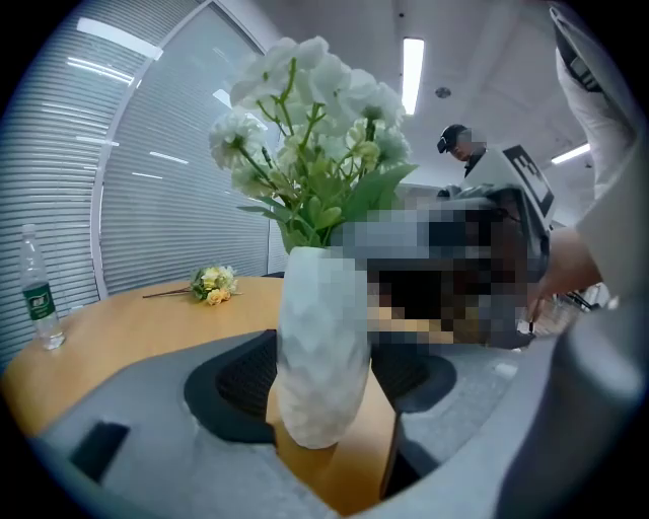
The small yellow posy at 210,284 is how far from the camera? A rough figure will do.
Answer:
Around 40 cm
How far does the camera sit from the spot at pixel 408,140? A rough figure will do.
Answer:
Around 258 cm
What depth would a depth sensor at the camera report for the spot at pixel 278,306? A rough figure will do.
Answer:
Around 42 cm
Could you check which is nearer to the camera, the spot at pixel 275,300 or the spot at pixel 224,231?
Answer:
The spot at pixel 275,300
Could you estimate how far the spot at pixel 377,396 is from the camera? A rough figure will do.
Answer:
Around 16 cm
